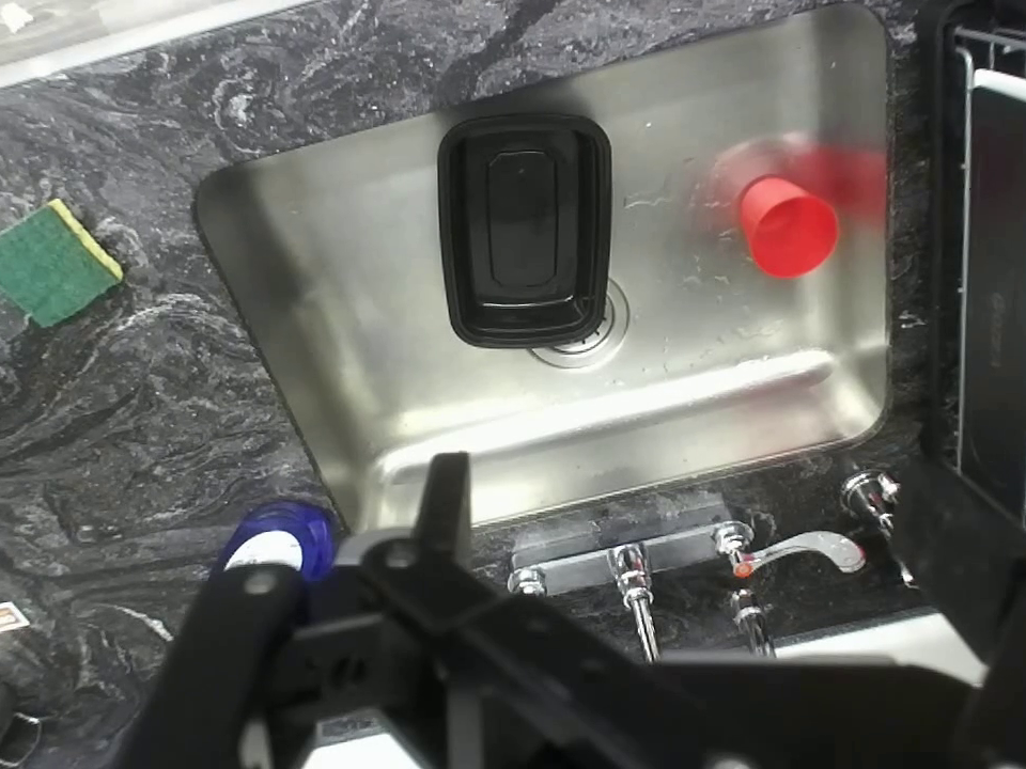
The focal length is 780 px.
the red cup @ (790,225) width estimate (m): 0.077
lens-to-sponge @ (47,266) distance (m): 0.604
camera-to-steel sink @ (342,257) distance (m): 0.760
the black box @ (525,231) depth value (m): 0.756
